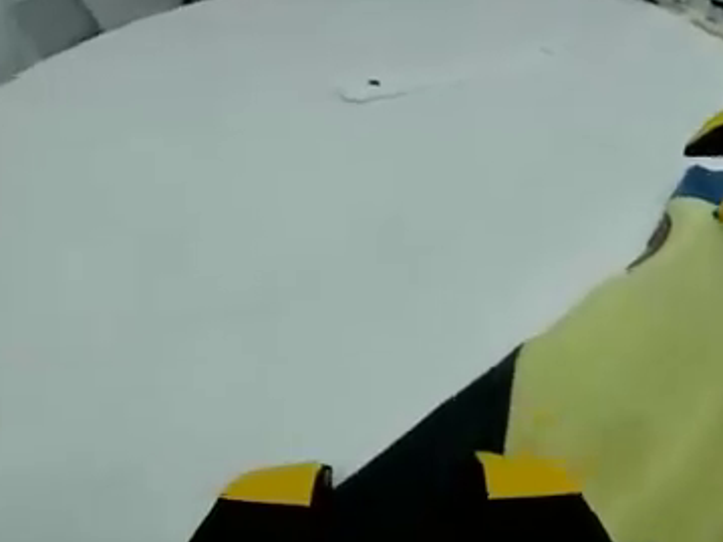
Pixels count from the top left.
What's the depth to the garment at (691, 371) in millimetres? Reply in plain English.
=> The camera is 122 mm from the garment at (691, 371).
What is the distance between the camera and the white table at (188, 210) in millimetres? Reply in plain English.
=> Depth: 217 mm.
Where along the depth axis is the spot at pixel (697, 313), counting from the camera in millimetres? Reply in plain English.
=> The spot at pixel (697, 313) sits about 135 mm away.
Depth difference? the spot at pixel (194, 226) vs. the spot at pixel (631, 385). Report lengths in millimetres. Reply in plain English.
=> My estimate is 84 mm.
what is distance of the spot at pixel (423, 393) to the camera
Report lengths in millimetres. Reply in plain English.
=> 143 mm from the camera.
